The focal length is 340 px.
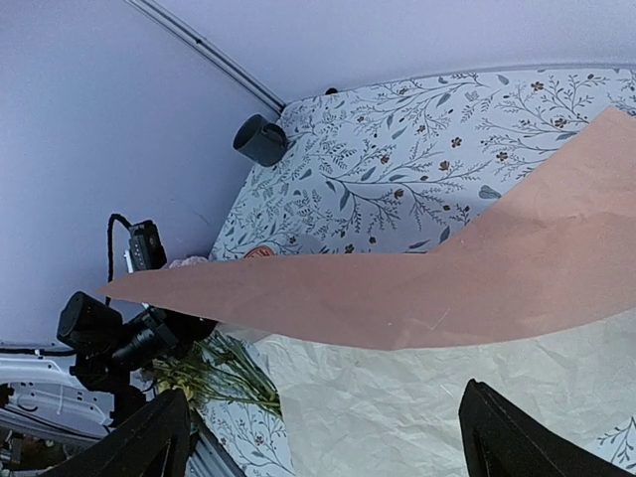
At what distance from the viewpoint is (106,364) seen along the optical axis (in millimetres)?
348

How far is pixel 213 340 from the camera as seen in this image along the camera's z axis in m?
0.585

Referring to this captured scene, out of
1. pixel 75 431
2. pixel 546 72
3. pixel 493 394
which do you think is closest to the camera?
pixel 493 394

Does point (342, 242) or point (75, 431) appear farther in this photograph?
point (75, 431)

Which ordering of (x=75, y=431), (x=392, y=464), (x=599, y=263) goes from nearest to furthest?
(x=599, y=263) < (x=392, y=464) < (x=75, y=431)

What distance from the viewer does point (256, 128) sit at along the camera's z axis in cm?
70.6

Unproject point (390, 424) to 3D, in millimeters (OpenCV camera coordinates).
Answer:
(76, 204, 325)

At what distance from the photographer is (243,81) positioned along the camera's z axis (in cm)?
78.4

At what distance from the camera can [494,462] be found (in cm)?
7.4

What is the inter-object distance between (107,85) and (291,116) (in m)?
0.435

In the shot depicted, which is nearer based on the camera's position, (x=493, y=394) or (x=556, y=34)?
(x=493, y=394)

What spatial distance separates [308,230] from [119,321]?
0.321 m

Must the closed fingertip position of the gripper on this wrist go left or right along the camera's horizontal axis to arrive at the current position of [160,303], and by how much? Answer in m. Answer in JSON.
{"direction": "left", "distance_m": 0.154}

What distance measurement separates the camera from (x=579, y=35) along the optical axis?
299 mm

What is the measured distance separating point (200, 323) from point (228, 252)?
37.2 cm

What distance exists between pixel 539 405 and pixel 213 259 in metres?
0.665

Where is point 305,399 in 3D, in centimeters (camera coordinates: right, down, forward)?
(-1.9, 21.3, 40.9)

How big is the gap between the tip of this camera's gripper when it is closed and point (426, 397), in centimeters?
27.0

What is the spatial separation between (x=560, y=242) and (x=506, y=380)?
14.4cm

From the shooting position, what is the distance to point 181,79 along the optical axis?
2.290ft

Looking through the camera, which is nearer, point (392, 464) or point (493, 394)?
point (493, 394)

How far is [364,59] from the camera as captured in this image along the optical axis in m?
0.573

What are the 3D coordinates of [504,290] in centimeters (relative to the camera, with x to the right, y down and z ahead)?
(17.6, 5.1, 28.9)

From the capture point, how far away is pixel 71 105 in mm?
545

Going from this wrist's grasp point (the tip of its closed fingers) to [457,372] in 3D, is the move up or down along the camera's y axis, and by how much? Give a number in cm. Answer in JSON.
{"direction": "down", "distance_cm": 8.4}

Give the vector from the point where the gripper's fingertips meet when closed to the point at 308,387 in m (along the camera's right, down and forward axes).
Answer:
(-0.016, 0.144, 0.322)

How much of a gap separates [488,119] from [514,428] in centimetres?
43.1
